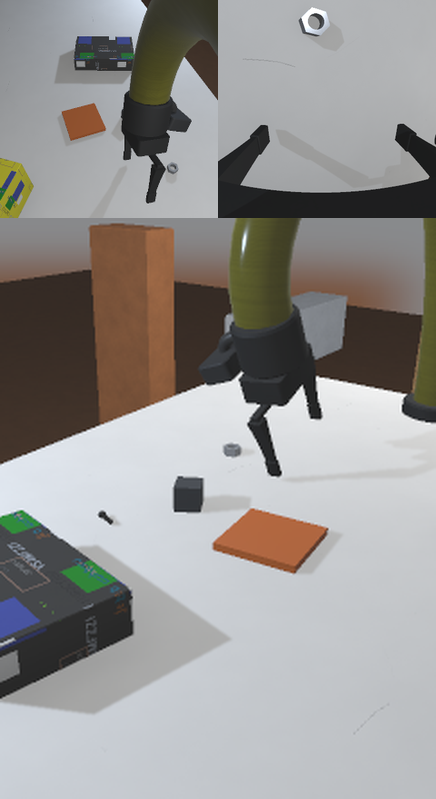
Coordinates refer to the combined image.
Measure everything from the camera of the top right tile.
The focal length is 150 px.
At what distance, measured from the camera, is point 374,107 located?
15.9 cm

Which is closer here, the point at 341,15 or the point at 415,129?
the point at 341,15

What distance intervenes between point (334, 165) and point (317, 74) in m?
0.106

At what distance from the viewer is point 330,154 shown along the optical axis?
0.159m

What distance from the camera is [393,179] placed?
24.9 centimetres

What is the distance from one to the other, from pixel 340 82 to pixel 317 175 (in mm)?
108

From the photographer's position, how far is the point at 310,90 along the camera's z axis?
0.125 meters

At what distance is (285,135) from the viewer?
0.428 feet

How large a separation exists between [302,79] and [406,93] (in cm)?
13.2

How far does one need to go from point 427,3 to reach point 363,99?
167 millimetres

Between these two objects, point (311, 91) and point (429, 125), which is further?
point (429, 125)

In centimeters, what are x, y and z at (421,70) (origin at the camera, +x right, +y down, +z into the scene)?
(12.7, -5.1, 17.2)

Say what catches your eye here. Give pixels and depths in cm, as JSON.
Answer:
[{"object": "nut", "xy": [319, 17], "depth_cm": 10.0}]

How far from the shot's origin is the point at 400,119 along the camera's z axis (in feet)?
0.611

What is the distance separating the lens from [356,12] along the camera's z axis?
11.4 cm

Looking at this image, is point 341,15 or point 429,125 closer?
point 341,15

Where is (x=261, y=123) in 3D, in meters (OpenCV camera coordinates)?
(-0.054, 0.012, 0.118)

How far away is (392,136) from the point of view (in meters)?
0.192
